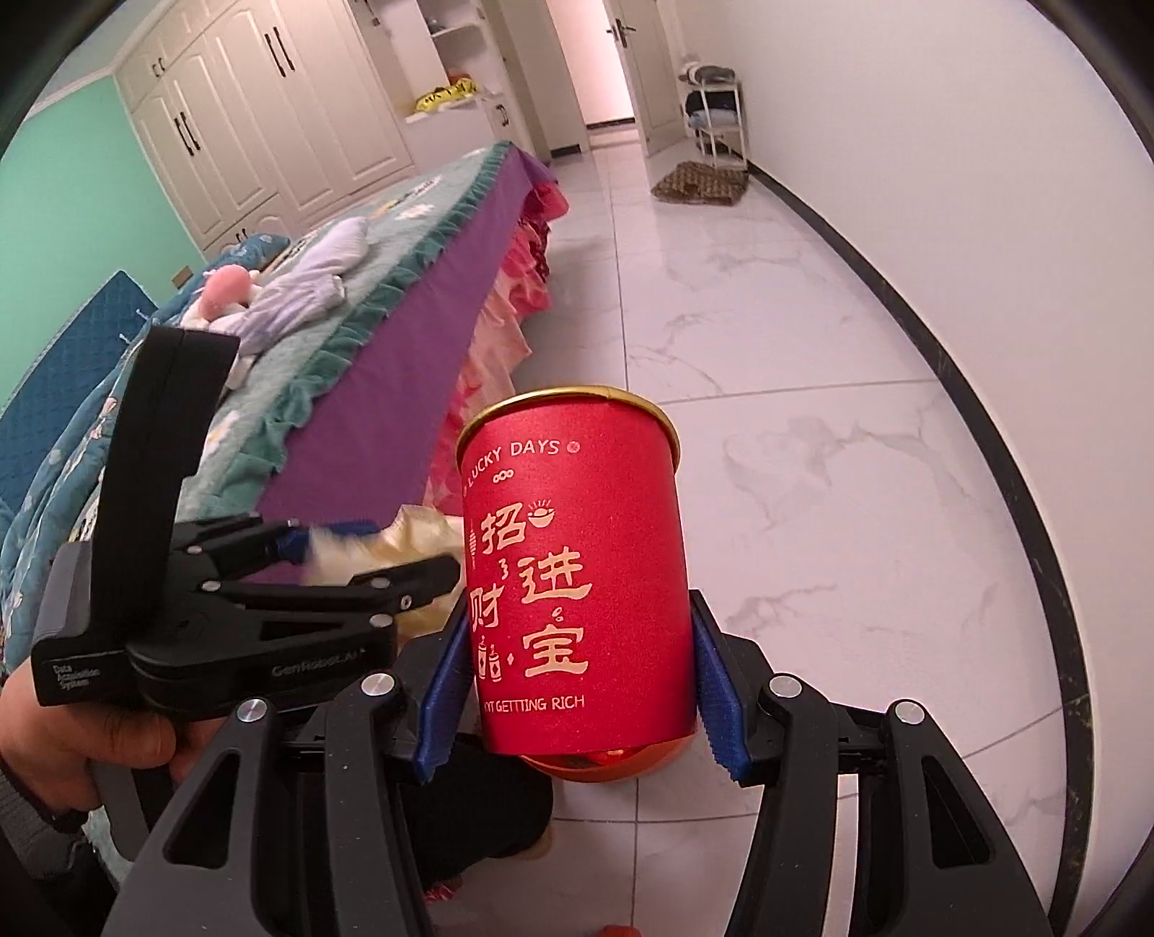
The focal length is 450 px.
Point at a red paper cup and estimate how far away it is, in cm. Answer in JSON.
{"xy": [575, 554], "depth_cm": 9.0}
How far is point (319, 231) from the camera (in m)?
1.093
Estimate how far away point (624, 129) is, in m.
3.114
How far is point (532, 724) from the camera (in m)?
0.079
